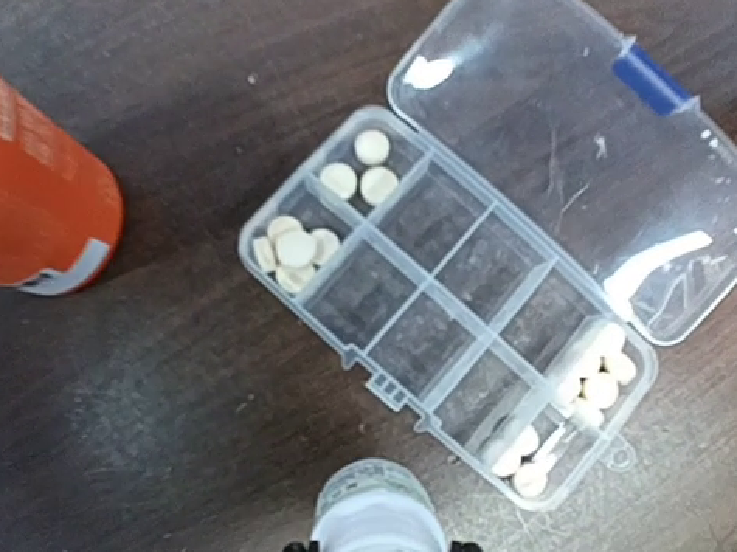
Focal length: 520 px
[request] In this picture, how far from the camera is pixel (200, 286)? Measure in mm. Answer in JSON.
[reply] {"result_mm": 166}
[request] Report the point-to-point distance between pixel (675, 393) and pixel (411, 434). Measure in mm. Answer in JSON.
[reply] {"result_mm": 99}
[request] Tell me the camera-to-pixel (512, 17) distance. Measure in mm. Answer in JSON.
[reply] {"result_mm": 149}
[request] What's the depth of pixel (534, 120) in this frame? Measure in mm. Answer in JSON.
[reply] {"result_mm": 164}
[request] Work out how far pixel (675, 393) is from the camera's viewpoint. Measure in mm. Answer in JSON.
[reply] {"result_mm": 165}
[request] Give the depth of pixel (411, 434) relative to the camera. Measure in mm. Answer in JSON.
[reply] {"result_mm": 160}
